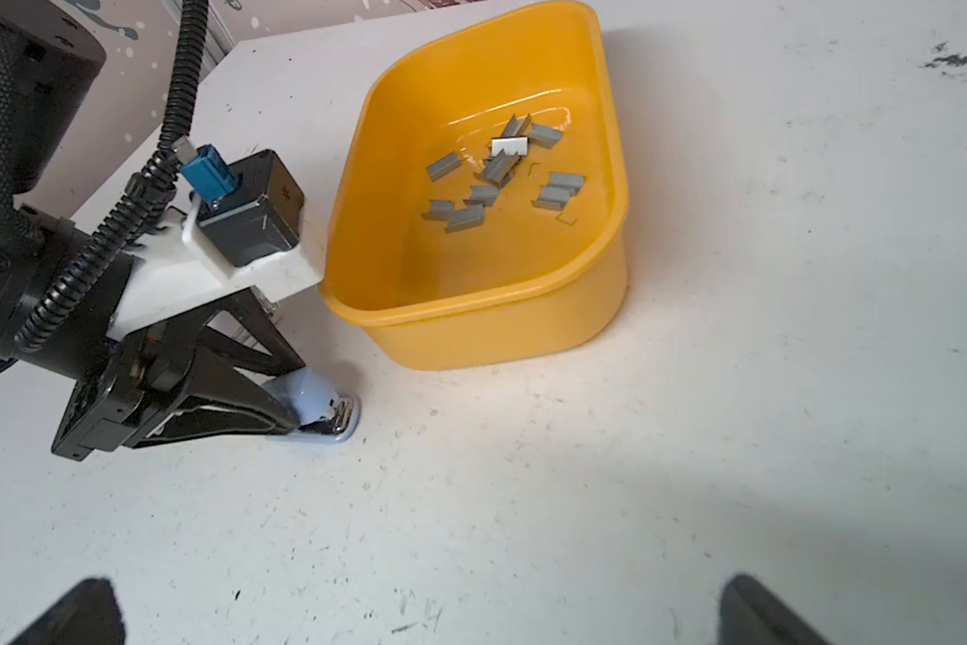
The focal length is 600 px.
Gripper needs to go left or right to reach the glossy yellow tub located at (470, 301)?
right
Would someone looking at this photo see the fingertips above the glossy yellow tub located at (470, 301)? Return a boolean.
false
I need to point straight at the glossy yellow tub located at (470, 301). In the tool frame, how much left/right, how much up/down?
right 2.6 cm, down 4.7 cm
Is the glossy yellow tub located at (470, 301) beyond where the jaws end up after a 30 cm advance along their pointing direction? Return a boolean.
false
